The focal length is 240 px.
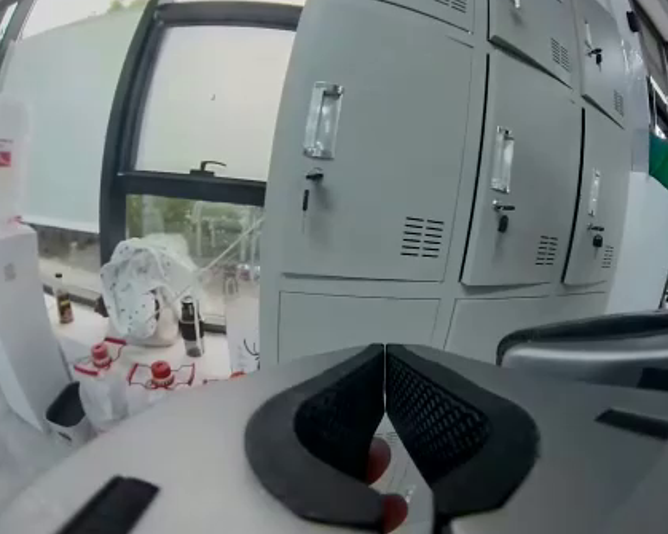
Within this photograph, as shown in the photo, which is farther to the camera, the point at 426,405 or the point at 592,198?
the point at 592,198

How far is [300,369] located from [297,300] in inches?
11.03

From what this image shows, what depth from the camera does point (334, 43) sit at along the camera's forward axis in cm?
25.8

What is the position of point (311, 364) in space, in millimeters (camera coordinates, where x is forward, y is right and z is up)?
(96, -10, -39)

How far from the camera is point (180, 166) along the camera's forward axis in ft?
3.164

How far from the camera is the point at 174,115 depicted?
0.893m

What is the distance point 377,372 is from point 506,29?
56.4 cm

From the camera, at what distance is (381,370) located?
106 millimetres

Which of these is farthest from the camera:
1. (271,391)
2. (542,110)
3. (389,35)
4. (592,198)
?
(592,198)

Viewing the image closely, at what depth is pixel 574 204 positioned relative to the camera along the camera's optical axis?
13.74 inches

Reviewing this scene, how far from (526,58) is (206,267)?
54.73 inches

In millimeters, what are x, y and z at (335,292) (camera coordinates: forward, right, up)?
(368, 2, -39)

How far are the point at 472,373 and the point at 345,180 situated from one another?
29.0cm

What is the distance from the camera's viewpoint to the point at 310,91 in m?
0.278

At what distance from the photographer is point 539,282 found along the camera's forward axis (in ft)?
1.280

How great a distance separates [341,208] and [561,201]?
45.3 centimetres

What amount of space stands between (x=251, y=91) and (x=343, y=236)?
965 millimetres

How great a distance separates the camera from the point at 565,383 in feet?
0.180

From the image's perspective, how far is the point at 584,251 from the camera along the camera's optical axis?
1.187 ft

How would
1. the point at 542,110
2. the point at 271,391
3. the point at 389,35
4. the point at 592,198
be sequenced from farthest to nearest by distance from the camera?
1. the point at 592,198
2. the point at 542,110
3. the point at 389,35
4. the point at 271,391

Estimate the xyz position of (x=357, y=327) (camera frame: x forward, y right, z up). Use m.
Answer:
(0.389, 0.037, -0.098)

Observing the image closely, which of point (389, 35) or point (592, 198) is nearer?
point (389, 35)

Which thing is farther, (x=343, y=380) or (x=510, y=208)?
(x=510, y=208)
